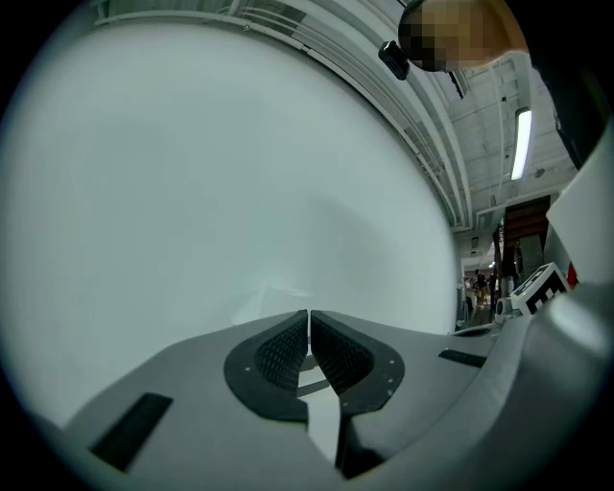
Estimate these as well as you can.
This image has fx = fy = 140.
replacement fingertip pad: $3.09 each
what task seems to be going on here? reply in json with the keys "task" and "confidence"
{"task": "a gripper is being held or moved close to a large plain white surface, exact goal unclear", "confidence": "low"}
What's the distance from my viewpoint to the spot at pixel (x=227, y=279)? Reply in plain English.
I'd say 0.222 meters.
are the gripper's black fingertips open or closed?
closed, or very nearly
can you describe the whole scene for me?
it's a fisheye view from a gripper, with a big plain white surface filling most of the frame. on the right there's an indoor space with a white ceiling, a bright strip light and a black and white marker pattern. part of a person with a pixelated face shows at the top right.
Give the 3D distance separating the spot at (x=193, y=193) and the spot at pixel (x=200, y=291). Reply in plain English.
Estimated: 0.169 meters.
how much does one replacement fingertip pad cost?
$3.09
